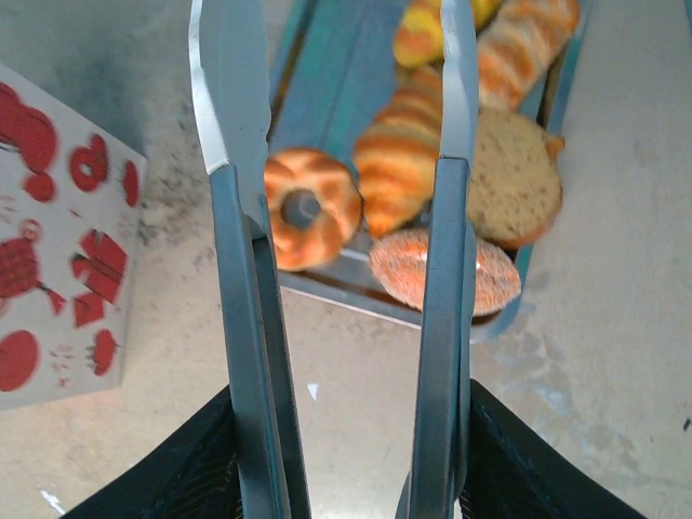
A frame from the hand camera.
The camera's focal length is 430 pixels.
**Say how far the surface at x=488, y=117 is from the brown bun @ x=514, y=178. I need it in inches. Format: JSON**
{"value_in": 2.2}

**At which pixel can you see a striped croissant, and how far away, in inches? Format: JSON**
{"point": [398, 162], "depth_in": 12.7}

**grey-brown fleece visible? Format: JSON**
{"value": false}

